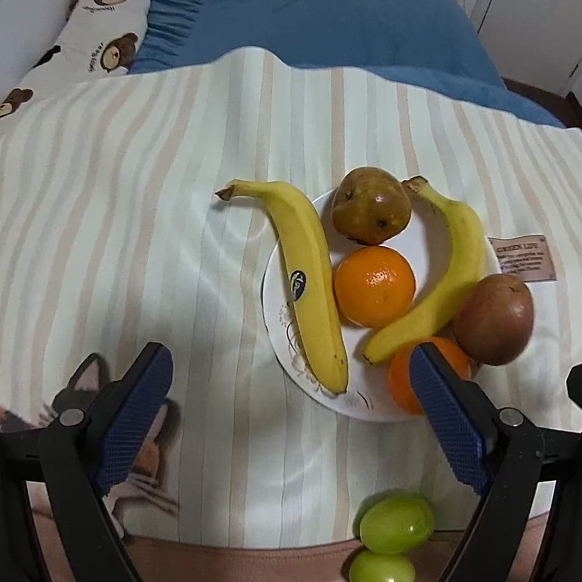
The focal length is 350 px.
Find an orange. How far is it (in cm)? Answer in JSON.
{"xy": [373, 283], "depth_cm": 22.7}
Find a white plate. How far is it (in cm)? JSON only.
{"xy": [423, 242], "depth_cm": 28.2}
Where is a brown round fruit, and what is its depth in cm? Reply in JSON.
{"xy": [495, 319], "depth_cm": 19.0}
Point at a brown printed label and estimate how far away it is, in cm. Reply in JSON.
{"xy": [524, 257], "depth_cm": 26.1}
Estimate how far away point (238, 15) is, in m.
0.95
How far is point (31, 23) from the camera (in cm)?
70.8
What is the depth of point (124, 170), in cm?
29.5
